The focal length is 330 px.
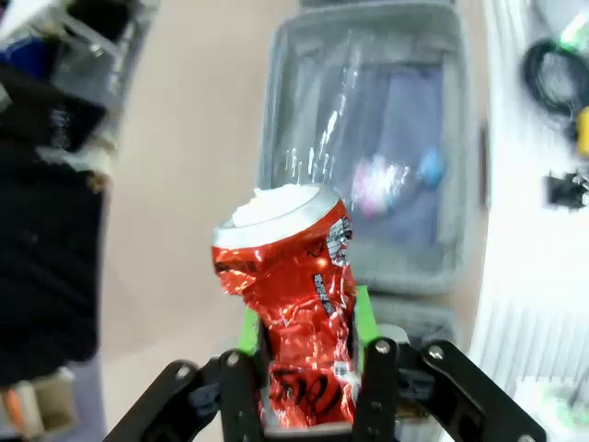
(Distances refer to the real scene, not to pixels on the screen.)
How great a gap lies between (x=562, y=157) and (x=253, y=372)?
2.019 feet

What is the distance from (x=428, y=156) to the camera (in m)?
0.36

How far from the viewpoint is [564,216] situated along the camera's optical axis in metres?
0.44

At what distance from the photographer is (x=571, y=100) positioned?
42.5cm

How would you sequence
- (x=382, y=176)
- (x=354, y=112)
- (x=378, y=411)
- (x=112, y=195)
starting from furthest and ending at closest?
(x=112, y=195), (x=354, y=112), (x=382, y=176), (x=378, y=411)

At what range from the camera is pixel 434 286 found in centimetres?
28.5

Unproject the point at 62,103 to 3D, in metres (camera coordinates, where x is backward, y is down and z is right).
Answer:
(-1.117, -0.527, -1.005)

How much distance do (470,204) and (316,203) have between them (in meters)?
0.21

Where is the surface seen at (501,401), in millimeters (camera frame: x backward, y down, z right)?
(-75, 52, 61)

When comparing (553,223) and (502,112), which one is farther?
(502,112)

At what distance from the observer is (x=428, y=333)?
35.4 cm

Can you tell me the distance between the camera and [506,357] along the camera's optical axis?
17.80 inches

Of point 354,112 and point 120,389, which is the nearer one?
point 354,112

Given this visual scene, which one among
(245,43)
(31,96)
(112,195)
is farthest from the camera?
(31,96)

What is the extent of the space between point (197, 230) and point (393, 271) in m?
0.28

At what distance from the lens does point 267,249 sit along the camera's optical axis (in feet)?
0.39

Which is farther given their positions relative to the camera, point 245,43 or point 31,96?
point 31,96

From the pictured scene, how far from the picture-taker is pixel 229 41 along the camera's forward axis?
18.98 inches

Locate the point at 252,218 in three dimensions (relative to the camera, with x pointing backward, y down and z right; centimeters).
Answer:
(-12.7, -0.3, -1.6)

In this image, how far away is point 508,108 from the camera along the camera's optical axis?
482 millimetres

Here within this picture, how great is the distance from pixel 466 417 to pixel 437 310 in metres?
0.24

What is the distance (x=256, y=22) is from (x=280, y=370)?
52.2 centimetres

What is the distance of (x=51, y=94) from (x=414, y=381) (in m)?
1.54
